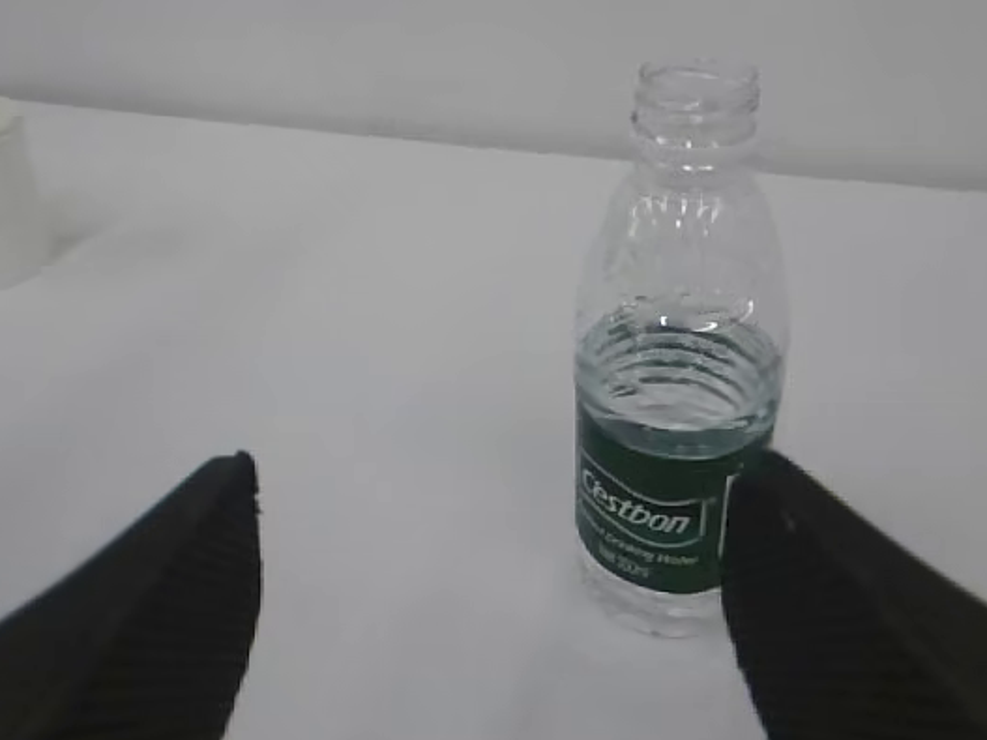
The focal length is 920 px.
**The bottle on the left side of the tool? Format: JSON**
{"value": false}

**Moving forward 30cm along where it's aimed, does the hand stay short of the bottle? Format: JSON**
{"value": false}

